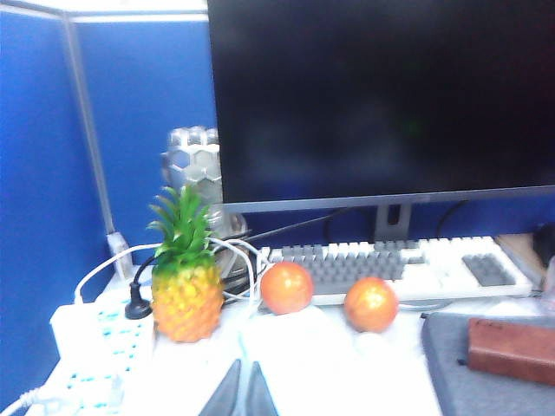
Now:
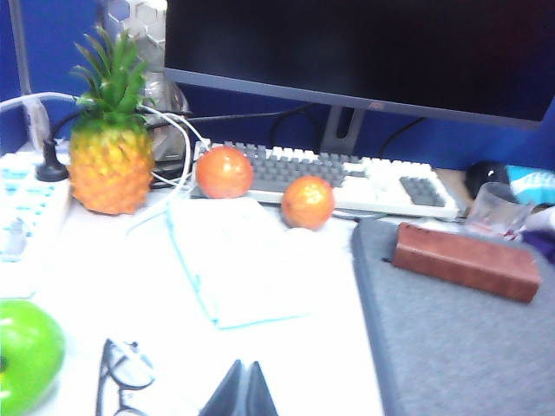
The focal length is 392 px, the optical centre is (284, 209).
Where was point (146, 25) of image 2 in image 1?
[204, 168]
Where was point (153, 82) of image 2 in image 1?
[215, 213]
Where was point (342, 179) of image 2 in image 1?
[402, 269]
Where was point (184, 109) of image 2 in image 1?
[243, 229]
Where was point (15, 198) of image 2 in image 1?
[111, 343]
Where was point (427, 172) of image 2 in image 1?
[490, 245]
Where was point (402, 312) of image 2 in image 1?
out of view
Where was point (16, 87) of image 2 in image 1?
[102, 230]
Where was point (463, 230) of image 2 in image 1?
[541, 310]
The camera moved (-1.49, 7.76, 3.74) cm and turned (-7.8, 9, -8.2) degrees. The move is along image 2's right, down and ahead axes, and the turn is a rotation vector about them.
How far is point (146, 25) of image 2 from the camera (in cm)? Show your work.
Match in image 1: (204, 168)
Lens distortion: small
Corrected for the turn = (204, 168) rotated by (7.8, -9, 8.2) degrees = (145, 93)
Shift in y = 93 − 25 = 68 px
Pixels from centre = 93 − 209 = -116 px
Depth = (focal length × move down − pixels from centre × move ahead) ÷ shift = (392 × 7.76 − (-116) × 3.74) ÷ 68 = (3041.92 − (-433.84)) ÷ 68 = 3475.76 ÷ 68 = 51.1 cm
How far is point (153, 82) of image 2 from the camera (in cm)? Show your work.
Match in image 1: (215, 213)
Lens distortion: small
Corrected for the turn = (215, 213) rotated by (7.8, -9, 8.2) degrees = (152, 143)
Shift in y = 143 − 82 = 61 px
Pixels from centre = 143 − 209 = -66 px
Depth = (focal length × move down − pixels from centre × move ahead) ÷ shift = (392 × 7.76 − (-66) × 3.74) ÷ 61 = (3041.92 − (-246.84)) ÷ 61 = 3288.76 ÷ 61 = 53.9 cm
